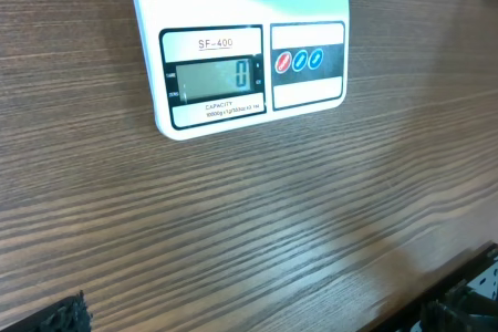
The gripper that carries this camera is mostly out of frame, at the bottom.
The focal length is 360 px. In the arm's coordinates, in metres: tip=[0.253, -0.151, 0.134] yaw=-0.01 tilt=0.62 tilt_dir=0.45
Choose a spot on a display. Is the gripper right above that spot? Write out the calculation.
Display: pixel (213, 79)
Going straight down, the gripper lands at: (131, 205)
Offset right in the image: about 0.046 m
Offset up in the image: about 0.074 m
Image right, in the arm's axes = (cos(yaw), sin(yaw)) = (cos(-0.01), sin(-0.01)) = (1.000, -0.010)
Image up, in the arm's axes = (-sin(yaw), cos(yaw)) = (0.010, 1.000)
Move = offset right * image right + offset up * image up = 0.046 * (1.000, -0.010) + 0.074 * (0.010, 1.000) = (0.047, 0.074) m
Target = tip + move = (0.253, -0.151) + (0.047, 0.074) = (0.300, -0.077) m
Distance to move = sqrt(0.047^2 + 0.074^2) = 0.088 m
Lined up (within 0.02 m)? 0.088 >= 0.02, so no
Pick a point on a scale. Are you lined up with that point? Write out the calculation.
Scale: pixel (245, 48)
Going straight down, the gripper lands at: (131, 205)
Offset right in the image: about 0.067 m
Offset up in the image: about 0.095 m
Image right, in the arm's axes = (cos(yaw), sin(yaw)) = (cos(-0.01), sin(-0.01)) = (1.000, -0.010)
Image up, in the arm's axes = (-sin(yaw), cos(yaw)) = (0.010, 1.000)
Move = offset right * image right + offset up * image up = 0.067 * (1.000, -0.010) + 0.095 * (0.010, 1.000) = (0.068, 0.094) m
Target = tip + move = (0.253, -0.151) + (0.068, 0.094) = (0.321, -0.057) m
Distance to move = sqrt(0.068^2 + 0.094^2) = 0.116 m
Lined up (within 0.02 m)? 0.116 >= 0.02, so no
